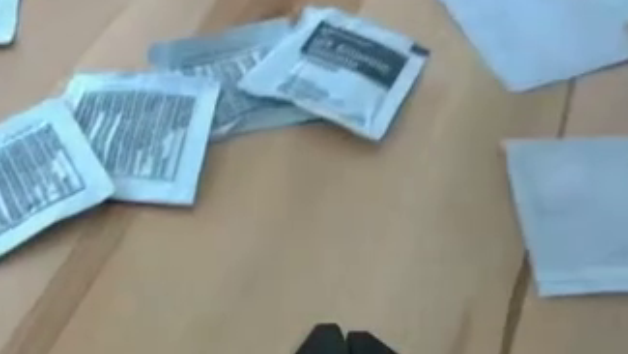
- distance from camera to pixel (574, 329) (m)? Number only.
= 0.177
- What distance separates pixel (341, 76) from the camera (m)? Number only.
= 0.230
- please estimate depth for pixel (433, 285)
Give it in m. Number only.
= 0.184
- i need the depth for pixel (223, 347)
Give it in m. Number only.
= 0.169
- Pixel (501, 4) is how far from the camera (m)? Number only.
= 0.265
